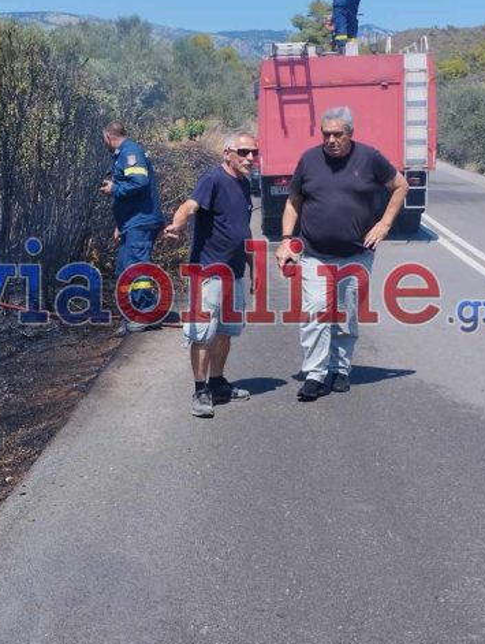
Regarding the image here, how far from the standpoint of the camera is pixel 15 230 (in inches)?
406

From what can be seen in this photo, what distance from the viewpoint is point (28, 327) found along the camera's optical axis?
10229mm

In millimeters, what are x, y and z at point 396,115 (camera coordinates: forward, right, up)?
(15453, 2255, 3024)

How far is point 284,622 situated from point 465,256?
1109cm

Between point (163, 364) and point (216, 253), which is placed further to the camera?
point (163, 364)

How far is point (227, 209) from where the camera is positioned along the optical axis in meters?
6.47

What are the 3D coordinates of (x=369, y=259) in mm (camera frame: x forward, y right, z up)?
(6942, 833, 415)

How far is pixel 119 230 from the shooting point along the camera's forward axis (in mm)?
9549

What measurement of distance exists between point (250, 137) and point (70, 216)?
5.16 metres

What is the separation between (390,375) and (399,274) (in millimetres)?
4978

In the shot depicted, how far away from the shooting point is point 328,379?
23.2 ft

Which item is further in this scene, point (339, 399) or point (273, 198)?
point (273, 198)

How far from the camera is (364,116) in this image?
15442 millimetres

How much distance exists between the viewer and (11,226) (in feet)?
33.6

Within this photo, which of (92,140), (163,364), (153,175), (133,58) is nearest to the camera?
(163,364)

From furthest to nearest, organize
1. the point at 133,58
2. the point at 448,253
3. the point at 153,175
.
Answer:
1. the point at 133,58
2. the point at 448,253
3. the point at 153,175

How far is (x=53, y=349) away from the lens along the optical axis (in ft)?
30.6

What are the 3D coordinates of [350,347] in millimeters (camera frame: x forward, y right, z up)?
(7041, 717, -171)

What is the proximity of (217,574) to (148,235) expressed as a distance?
19.2 ft

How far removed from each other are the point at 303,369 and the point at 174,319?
131 inches

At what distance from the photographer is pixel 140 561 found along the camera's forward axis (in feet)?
13.8

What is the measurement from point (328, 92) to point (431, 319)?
6.55 metres

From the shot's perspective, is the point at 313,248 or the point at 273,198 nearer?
the point at 313,248
